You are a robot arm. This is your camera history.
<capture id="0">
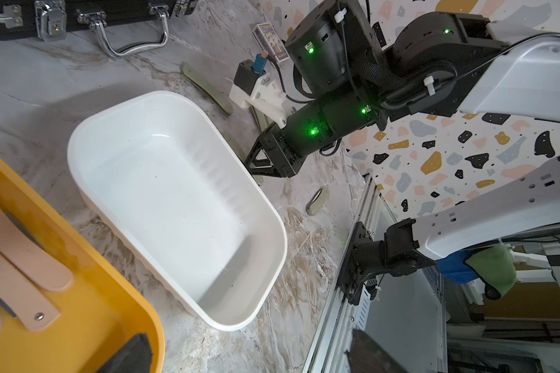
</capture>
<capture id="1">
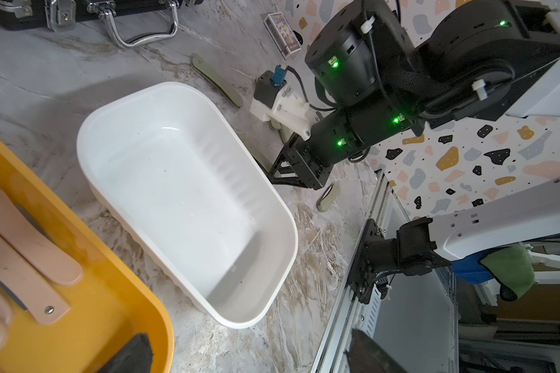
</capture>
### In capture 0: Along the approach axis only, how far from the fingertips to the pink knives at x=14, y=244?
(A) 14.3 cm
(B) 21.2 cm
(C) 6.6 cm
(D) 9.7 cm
(D) 9.7 cm

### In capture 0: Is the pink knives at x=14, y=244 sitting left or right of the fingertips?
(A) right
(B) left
(B) left

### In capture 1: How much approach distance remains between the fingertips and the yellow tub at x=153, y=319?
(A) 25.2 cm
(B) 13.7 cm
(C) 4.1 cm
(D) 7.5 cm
(D) 7.5 cm

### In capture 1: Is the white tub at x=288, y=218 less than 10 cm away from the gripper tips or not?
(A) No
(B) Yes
(A) No

